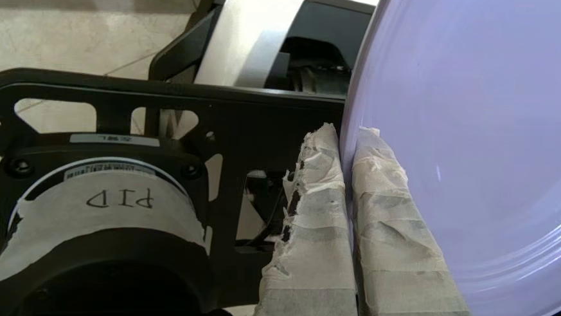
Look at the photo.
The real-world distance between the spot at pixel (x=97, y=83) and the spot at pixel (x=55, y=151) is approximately 38 mm.
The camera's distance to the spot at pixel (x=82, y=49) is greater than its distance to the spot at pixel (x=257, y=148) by 428 mm.
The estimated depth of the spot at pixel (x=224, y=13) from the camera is 506 mm.
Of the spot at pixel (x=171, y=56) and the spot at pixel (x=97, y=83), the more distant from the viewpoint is the spot at pixel (x=171, y=56).
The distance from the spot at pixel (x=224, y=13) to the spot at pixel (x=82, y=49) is 301 mm.
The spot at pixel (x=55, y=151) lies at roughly 194 mm from the camera.
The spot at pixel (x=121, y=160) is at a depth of 209 mm.
